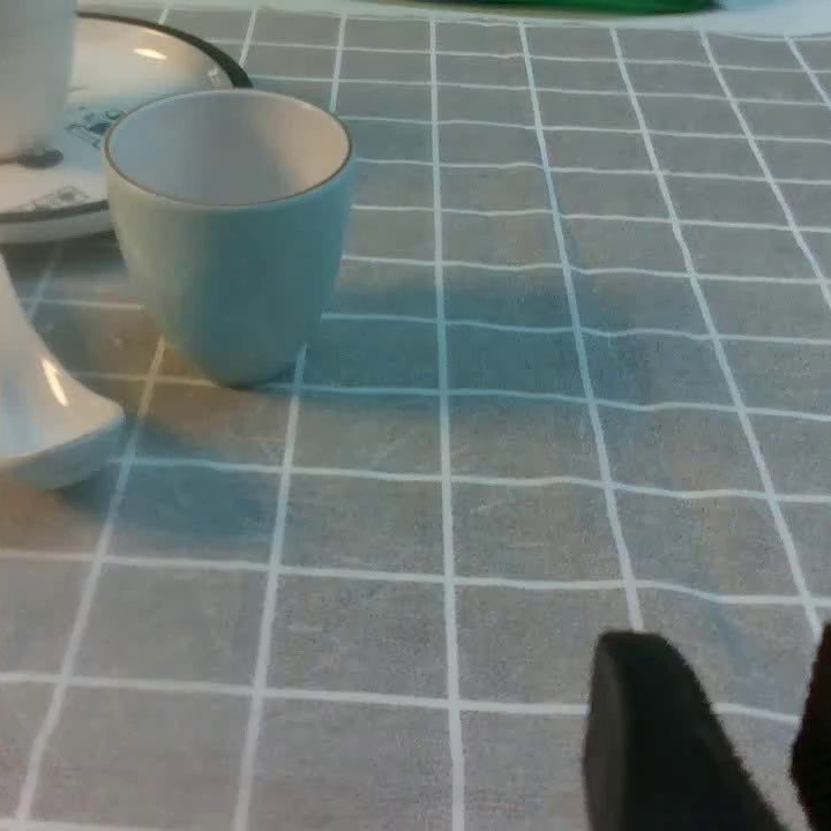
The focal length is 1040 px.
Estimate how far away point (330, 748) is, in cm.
25.0
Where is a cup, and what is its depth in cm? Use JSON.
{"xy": [230, 171], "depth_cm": 34.0}
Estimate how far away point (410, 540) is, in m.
0.299
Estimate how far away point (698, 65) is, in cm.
54.9
